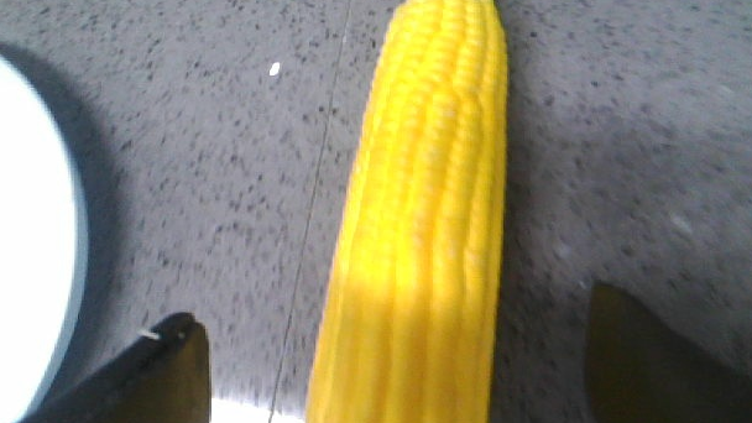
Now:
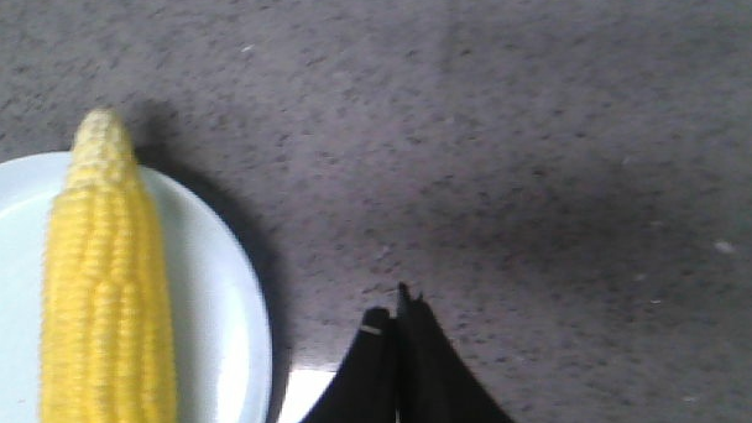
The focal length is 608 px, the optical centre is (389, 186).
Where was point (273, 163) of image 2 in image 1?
[139, 71]
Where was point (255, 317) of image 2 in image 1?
[69, 235]
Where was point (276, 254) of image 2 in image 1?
[124, 174]
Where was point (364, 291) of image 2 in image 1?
[216, 227]
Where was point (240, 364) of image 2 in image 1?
[49, 295]
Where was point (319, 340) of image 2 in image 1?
[154, 282]
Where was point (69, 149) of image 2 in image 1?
out of view
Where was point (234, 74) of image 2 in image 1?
out of view
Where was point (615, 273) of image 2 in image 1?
[528, 232]
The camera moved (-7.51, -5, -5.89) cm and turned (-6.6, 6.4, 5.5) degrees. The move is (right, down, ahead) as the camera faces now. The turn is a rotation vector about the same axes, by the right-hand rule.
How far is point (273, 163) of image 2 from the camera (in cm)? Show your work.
Same point in image 1: (139, 71)
Lens distortion: small
Without the rotation = (139, 71) rotated by (6.6, -6.4, -5.5) degrees = (32, 18)
Shift in x = 32 - 273 = -241 px
Pixels from centre = 32 - 389 = -357 px
Depth = (focal length · move right - pixels from centre · move ahead) / shift = (608 · (-7.51) - (-357) · (-5.89)) / (-241) = (-4566.08 - 2102.73) / (-241) = -6668.81 / (-241) = 27.7 cm
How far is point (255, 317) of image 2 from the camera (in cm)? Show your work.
Same point in image 1: (69, 235)
Lens distortion: small
Without the rotation = (69, 235) rotated by (6.6, -6.4, -5.5) degrees = (-18, 202)
Shift in x = -18 - 255 = -273 px
Pixels from centre = -18 - 389 = -407 px
Depth = (focal length · move right - pixels from centre · move ahead) / shift = (608 · (-7.51) - (-407) · (-5.89)) / (-273) = (-4566.08 - 2397.23) / (-273) = -6963.31 / (-273) = 25.5 cm
